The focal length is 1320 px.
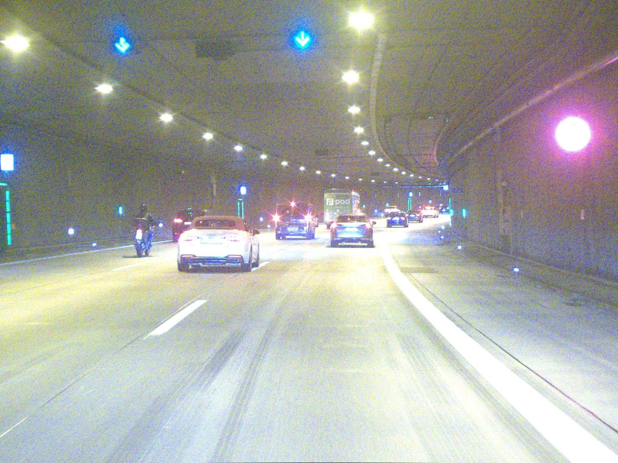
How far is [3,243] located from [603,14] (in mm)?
24366

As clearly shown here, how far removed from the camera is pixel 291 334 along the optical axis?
52.6 ft

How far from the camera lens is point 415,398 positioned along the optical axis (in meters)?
10.8

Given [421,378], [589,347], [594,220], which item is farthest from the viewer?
[594,220]

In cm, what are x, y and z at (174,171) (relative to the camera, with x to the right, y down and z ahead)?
(-746, -333, 7328)

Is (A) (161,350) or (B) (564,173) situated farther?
(B) (564,173)

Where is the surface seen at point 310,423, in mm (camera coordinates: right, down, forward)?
(9, 1365, 9469)

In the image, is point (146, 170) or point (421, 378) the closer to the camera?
point (421, 378)

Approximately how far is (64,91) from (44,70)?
5.17m

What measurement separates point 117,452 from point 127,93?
102ft

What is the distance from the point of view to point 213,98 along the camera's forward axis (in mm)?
41480

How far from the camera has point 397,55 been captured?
1235 inches

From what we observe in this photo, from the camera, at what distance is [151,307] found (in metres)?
20.0

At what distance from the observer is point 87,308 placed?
1984 centimetres

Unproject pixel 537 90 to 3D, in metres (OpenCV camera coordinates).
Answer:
(5.59, -3.43, 32.34)

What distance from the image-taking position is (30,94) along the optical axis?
3863 centimetres

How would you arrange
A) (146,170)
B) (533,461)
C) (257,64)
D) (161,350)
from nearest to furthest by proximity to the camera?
(533,461)
(161,350)
(257,64)
(146,170)

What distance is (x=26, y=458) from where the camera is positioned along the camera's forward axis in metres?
8.05

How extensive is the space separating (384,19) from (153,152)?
4378 cm

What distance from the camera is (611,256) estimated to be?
25704 millimetres

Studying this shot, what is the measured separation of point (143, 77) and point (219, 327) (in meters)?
18.8

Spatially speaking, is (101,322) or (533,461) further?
(101,322)

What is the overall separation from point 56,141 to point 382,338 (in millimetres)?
34519
